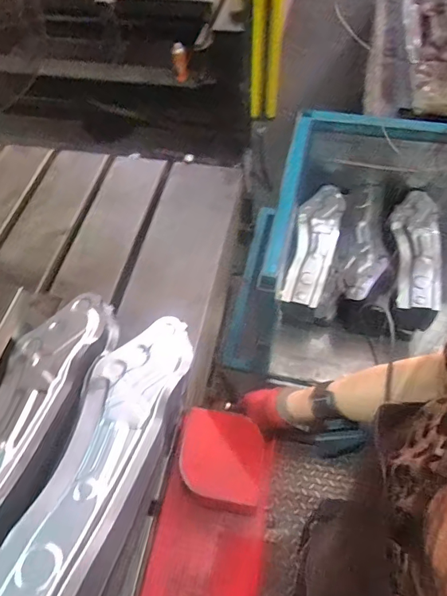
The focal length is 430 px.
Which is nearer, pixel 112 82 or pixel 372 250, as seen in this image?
pixel 372 250

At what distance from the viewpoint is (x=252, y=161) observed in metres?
1.275

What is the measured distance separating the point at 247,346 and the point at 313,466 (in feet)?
1.465

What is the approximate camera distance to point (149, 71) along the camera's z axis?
7.644 ft

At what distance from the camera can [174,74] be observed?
2.247 meters

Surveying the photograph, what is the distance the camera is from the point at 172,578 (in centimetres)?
58.6

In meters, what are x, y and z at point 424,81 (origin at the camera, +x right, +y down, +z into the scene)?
(0.832, -0.893, 1.792)

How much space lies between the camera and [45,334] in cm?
67.5

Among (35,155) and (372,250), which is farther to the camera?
(372,250)

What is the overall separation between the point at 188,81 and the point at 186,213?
5.332 ft

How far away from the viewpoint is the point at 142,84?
238.2cm

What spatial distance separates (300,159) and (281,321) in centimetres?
48.3

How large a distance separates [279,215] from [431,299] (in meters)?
0.505

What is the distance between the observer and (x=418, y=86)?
5.937 feet

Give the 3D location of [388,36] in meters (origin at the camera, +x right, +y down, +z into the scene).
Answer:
(0.883, -1.399, 2.326)

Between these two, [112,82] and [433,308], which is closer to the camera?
[433,308]

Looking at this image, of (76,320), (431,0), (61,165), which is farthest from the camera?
(431,0)

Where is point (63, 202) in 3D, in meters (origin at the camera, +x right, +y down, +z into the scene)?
(-0.352, -0.212, 0.957)

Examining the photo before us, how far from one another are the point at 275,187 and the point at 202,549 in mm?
1016

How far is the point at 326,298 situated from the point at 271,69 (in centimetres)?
61.1

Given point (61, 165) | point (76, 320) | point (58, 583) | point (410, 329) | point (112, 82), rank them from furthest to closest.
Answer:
point (112, 82) > point (410, 329) > point (61, 165) > point (76, 320) > point (58, 583)

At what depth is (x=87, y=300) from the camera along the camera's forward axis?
71.7 cm

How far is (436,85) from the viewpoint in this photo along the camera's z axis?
1787 millimetres
